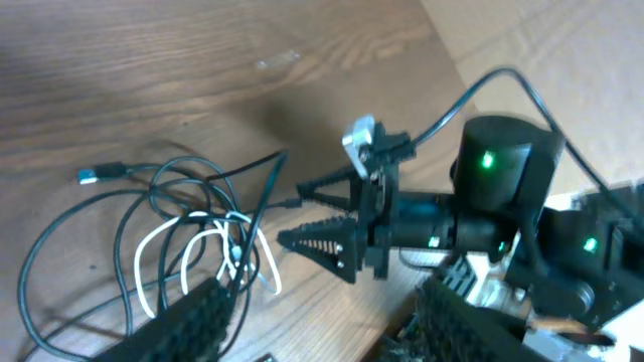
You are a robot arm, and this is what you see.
Quick one: depth of the black USB plug at (111, 171) in inches? Answer in JSON.
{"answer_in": 12.5}
The black USB plug at (111, 171): left or right of the hand? Answer in JSON.
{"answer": "left"}
